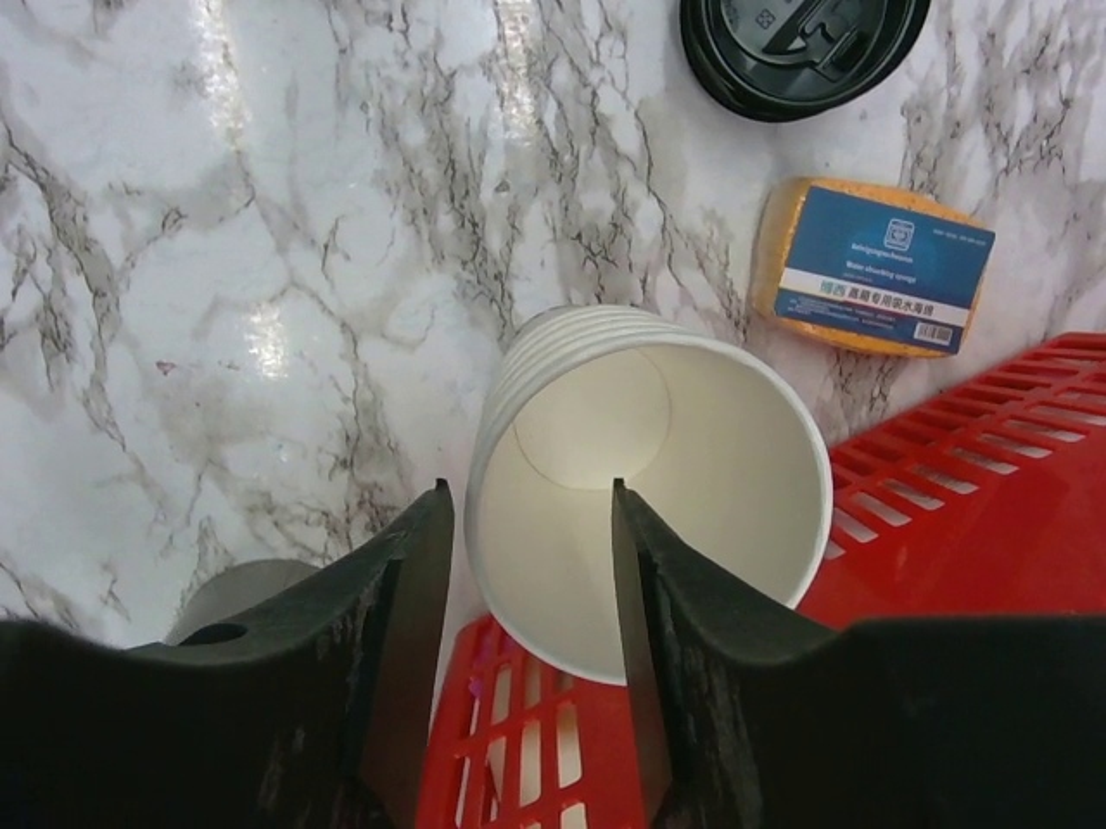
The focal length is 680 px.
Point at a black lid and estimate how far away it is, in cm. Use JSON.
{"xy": [773, 59], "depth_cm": 28.5}
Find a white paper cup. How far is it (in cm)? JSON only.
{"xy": [609, 392], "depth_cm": 26.7}
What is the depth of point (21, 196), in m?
0.298
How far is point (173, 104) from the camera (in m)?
0.295
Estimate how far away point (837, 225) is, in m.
0.311
